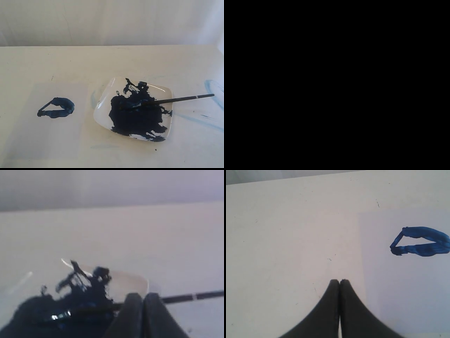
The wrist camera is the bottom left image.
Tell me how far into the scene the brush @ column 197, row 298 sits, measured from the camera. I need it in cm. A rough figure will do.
47 centimetres.
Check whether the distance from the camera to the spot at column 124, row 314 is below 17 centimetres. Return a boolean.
True
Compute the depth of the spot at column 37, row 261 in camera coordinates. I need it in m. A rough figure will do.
0.65 metres.
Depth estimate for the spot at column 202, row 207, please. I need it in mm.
757 millimetres.
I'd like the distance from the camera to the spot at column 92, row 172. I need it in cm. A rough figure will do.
80 centimetres.
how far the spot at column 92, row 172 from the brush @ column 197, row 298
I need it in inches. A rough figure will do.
19 inches.
